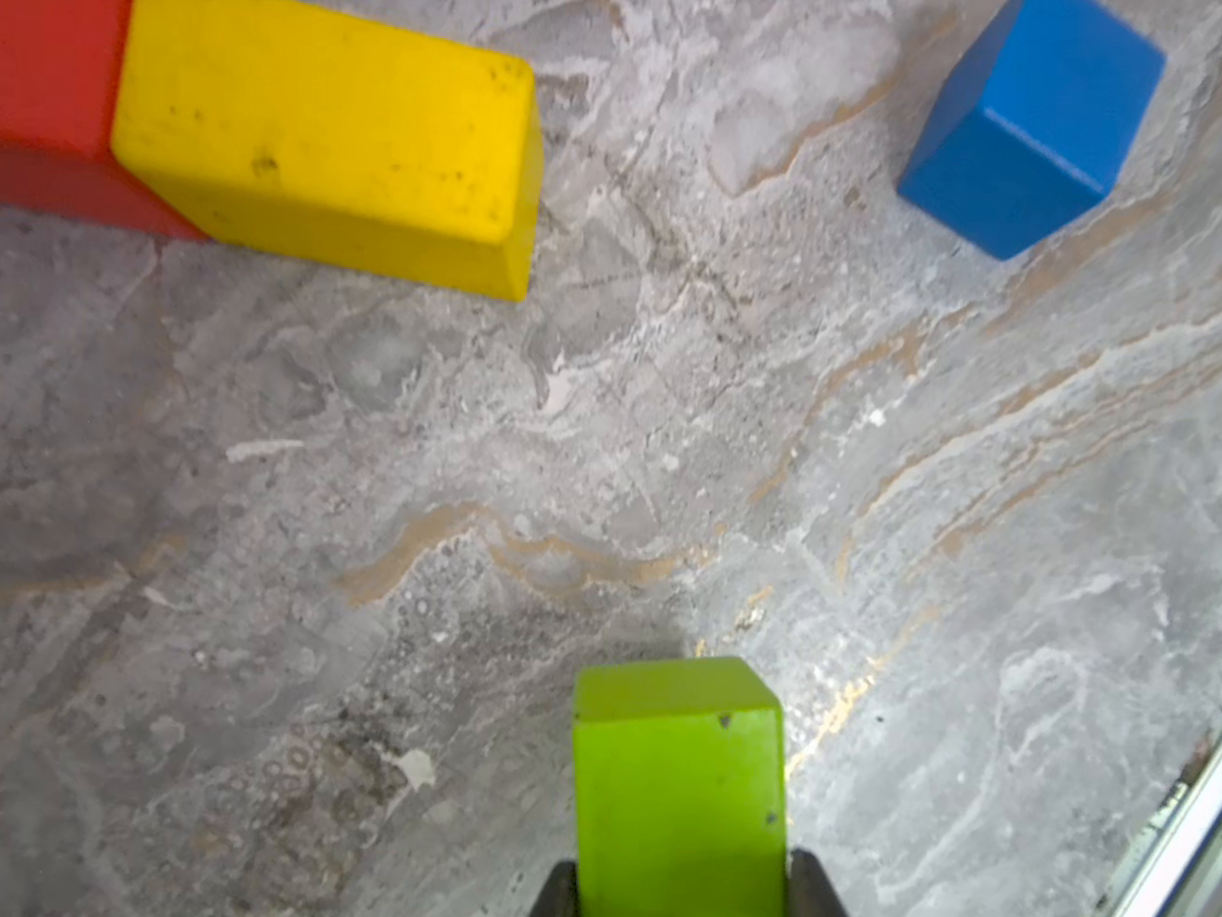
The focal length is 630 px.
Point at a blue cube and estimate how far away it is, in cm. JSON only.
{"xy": [1038, 113], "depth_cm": 11.1}
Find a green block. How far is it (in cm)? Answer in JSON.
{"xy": [678, 726], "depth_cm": 8.8}
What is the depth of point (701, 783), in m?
0.09
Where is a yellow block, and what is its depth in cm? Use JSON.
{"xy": [330, 136], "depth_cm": 9.7}
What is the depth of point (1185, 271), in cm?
15.0
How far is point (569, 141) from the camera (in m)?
0.13
